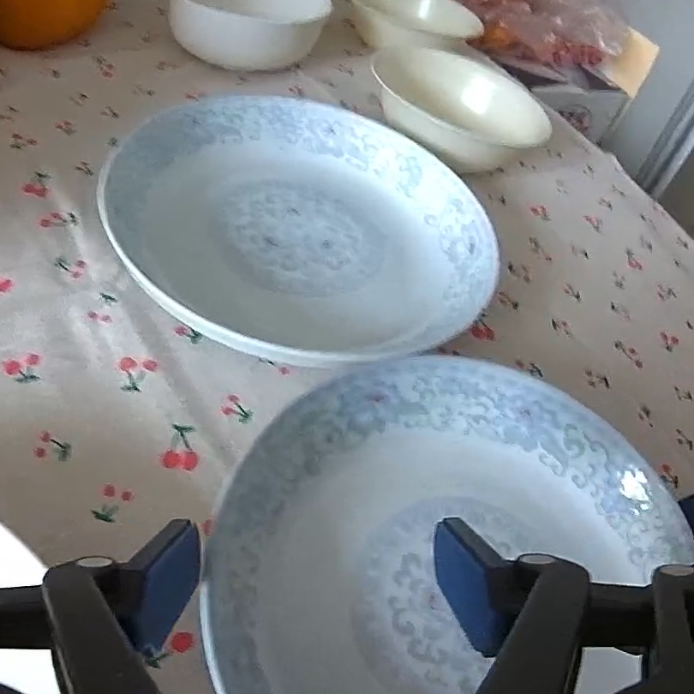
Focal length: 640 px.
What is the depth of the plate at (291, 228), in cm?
26.8
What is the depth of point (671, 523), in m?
0.206
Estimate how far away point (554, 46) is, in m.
0.704
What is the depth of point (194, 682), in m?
0.168
